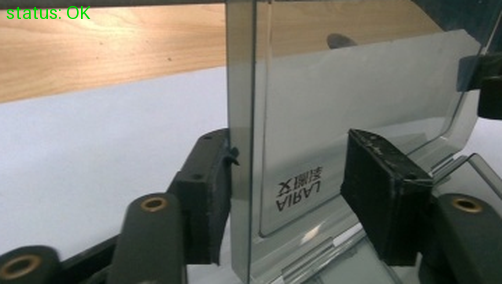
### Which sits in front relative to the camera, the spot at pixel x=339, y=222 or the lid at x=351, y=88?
lid at x=351, y=88

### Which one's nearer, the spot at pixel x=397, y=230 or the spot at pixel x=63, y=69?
spot at pixel x=397, y=230

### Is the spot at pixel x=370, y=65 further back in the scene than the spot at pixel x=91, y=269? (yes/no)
yes

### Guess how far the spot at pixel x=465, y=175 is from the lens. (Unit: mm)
218

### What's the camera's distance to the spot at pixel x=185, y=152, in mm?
184

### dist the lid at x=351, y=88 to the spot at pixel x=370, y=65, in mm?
15

